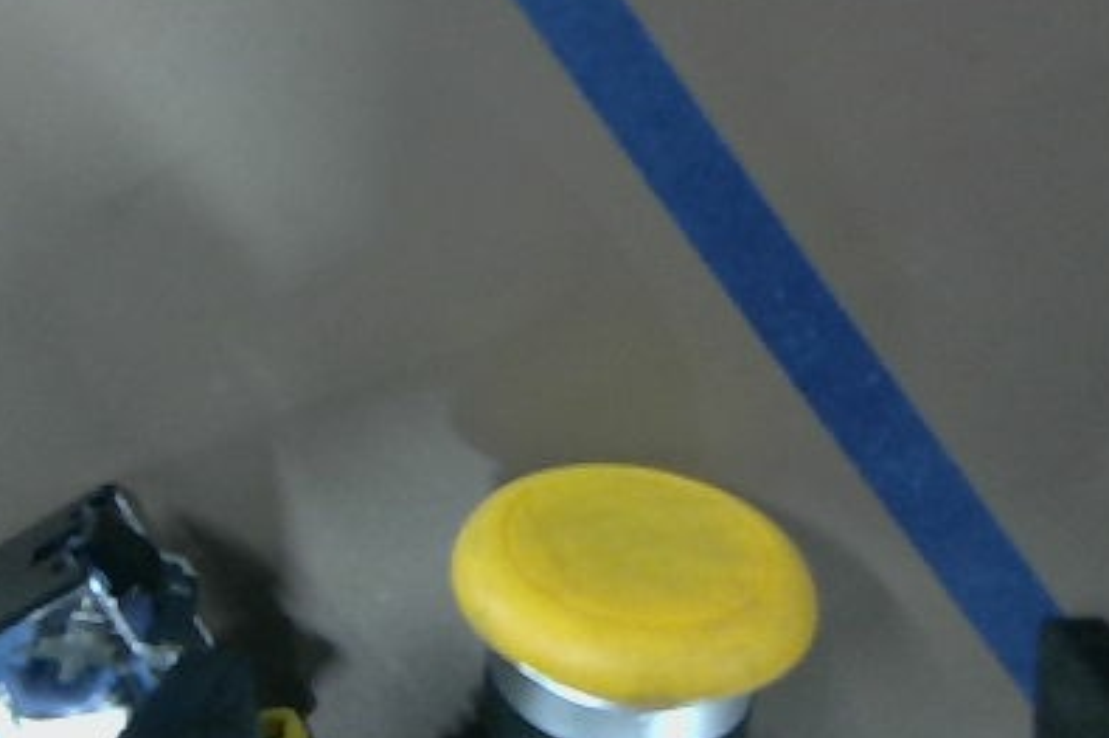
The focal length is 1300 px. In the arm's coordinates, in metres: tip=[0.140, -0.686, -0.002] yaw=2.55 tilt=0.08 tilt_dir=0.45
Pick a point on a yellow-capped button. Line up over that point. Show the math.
Yellow-capped button: at (635, 579)
Where the gripper would land: (628, 656)
Error right in the image ≈ 0.000 m
Error up in the image ≈ 0.021 m
Image right, in the arm's axes = (cos(yaw), sin(yaw)) = (cos(2.55), sin(2.55)) = (-0.830, 0.558)
Image up, in the arm's axes = (-sin(yaw), cos(yaw)) = (-0.558, -0.830)
Move = error right × image right + error up × image up = 0.000 × (-0.830, 0.558) + 0.021 × (-0.558, -0.830) = (-0.012, -0.017) m
Target = tip + move = (0.140, -0.686) + (-0.012, -0.017) = (0.128, -0.703) m
Distance to move = √((-0.012)² + (-0.017)²) = 0.021 m
Lined up to begin with (within 0.02 m)? 0.021 ≥ 0.02, so no
